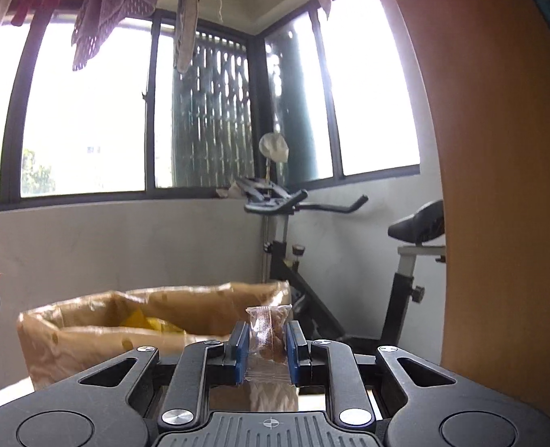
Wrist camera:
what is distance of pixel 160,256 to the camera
52.8 inches
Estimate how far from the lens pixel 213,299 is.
15.5 inches
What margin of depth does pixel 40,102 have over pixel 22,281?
8.3 inches
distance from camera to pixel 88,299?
15.0 inches
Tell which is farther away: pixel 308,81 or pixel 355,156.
pixel 308,81
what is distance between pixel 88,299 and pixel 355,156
56.2 inches
